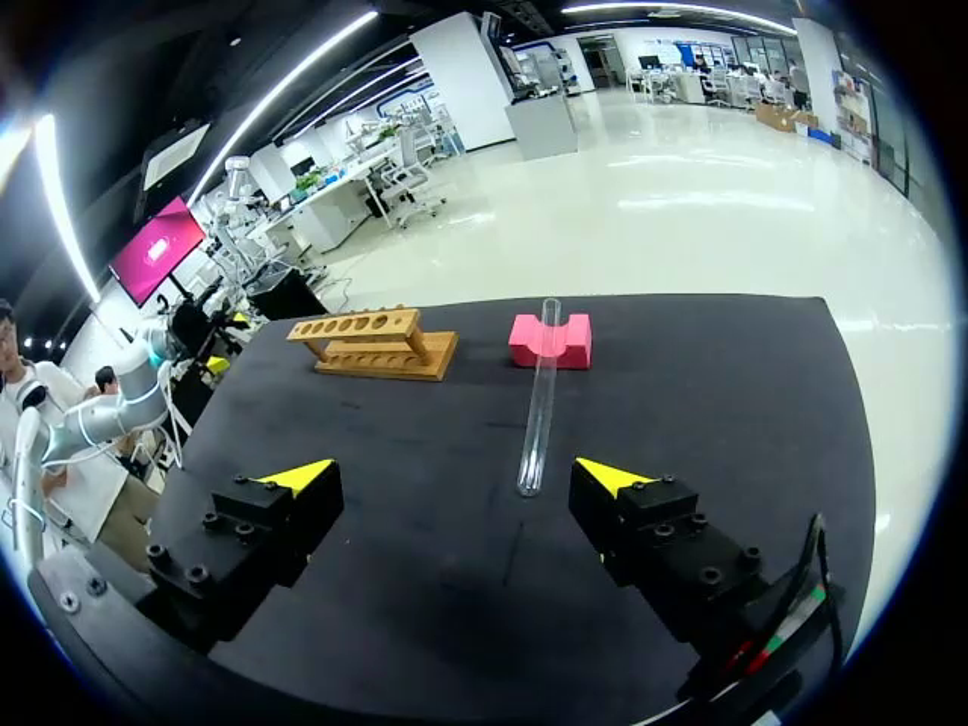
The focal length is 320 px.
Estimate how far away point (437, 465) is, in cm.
29.8
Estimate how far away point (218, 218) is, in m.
2.062
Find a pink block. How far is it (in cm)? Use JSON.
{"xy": [572, 339], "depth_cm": 29.2}
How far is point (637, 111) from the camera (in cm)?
337.7
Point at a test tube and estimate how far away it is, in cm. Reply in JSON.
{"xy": [546, 369], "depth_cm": 30.8}
